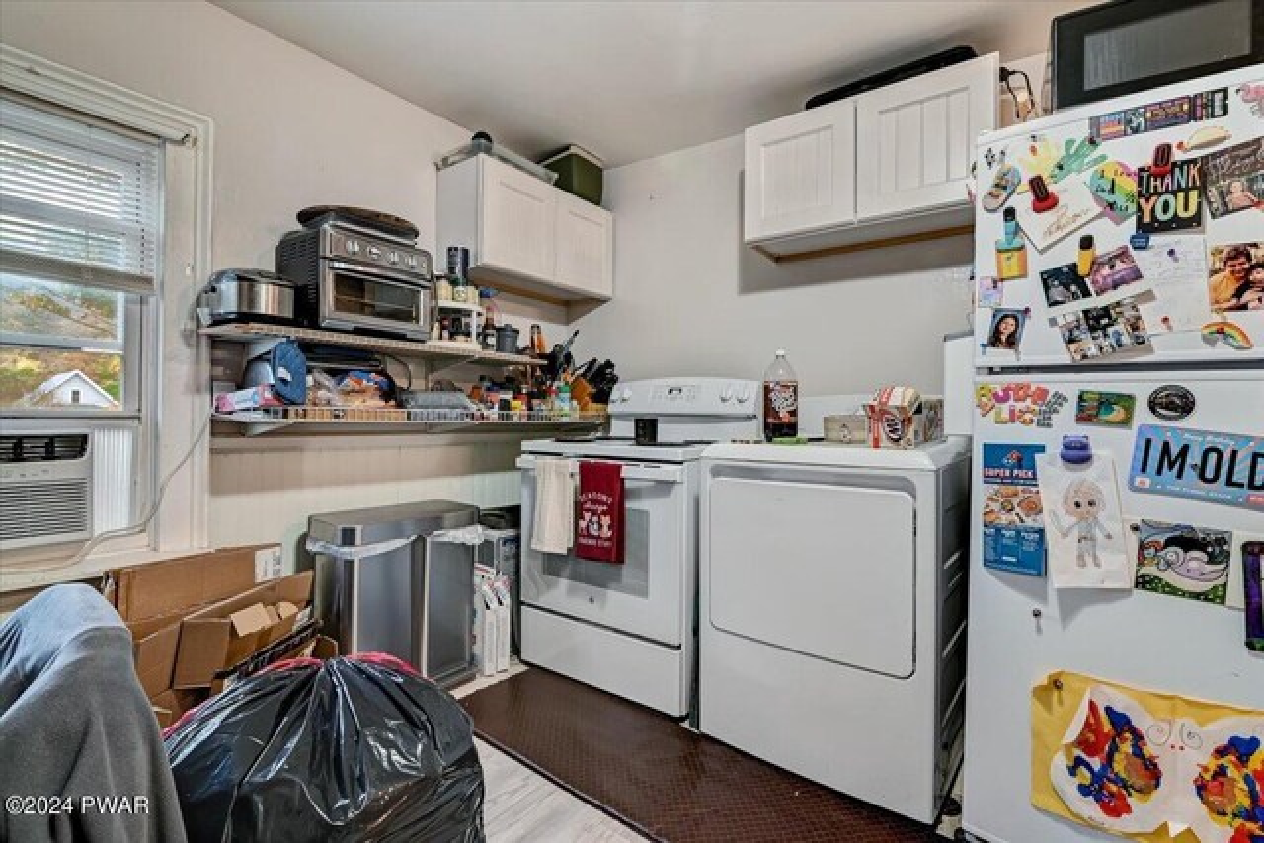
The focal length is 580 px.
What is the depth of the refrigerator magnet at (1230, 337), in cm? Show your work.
Edge pixels: (1200, 331), (1252, 341)
Physical size ≈ 10.7 cm
Size in pixels = √((1252 − 1200)² + (341 − 331)²) = 53 px
Depth = focal length × physical size / size in pixels = 580 × 10.7 / 53 = 117.1 cm
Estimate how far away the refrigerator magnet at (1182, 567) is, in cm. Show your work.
Edge pixels: (1136, 561), (1231, 561)
Physical size ≈ 19.8 cm
Size in pixels = 1231 − 1136 = 95 px
Depth = focal length × physical size / size in pixels = 580 × 19.8 / 95 = 120.9 cm
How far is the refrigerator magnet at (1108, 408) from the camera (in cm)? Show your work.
Edge pixels: (1075, 406), (1134, 411)
Physical size ≈ 12.9 cm
Size in pixels = √((1134 − 1075)² + (411 − 406)²) = 59 px
Depth = focal length × physical size / size in pixels = 580 × 12.9 / 59 = 126.8 cm
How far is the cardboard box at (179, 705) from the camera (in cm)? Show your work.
Edge pixels: (154, 713), (210, 690)
Physical size ≈ 17.1 cm
Size in pixels = √((210 − 154)² + (713 − 690)²) = 61 px
Depth = focal length × physical size / size in pixels = 580 × 17.1 / 61 = 162.6 cm
